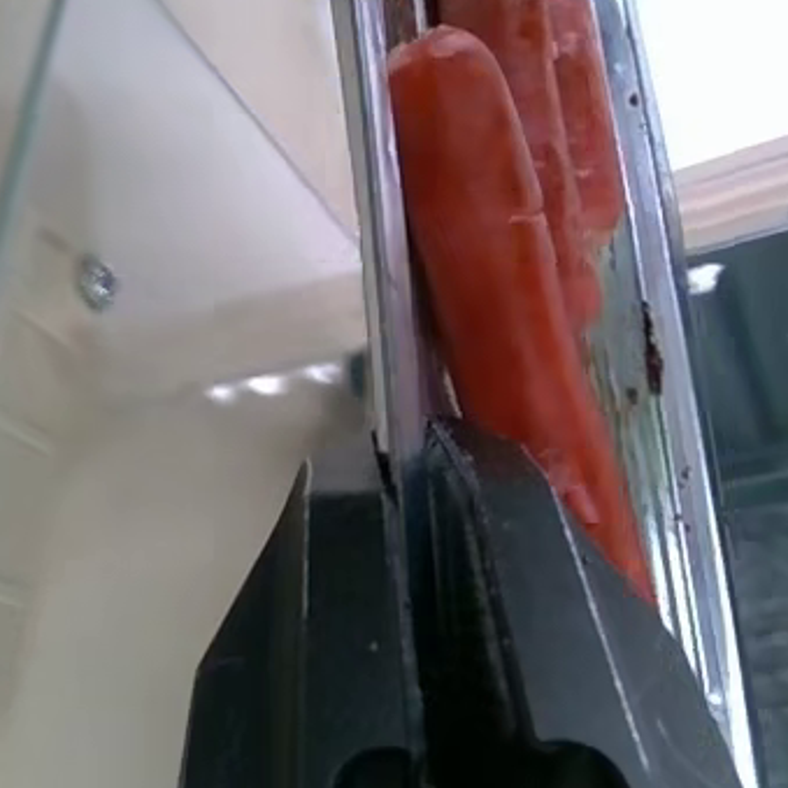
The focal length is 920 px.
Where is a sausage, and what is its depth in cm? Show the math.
Position in the image: (473, 205)
Edges: (442, 344), (562, 309)
Span in the image = √((562 - 442)² + (344 - 309)²) = 125 px
Actual span ≈ 1.4 cm
Distance from the camera = focal length · actual span / span in the image = 920 · 1.4 / 125 = 10.3 cm
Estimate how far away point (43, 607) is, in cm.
19.2
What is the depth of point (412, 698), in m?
0.06
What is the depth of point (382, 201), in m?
0.09
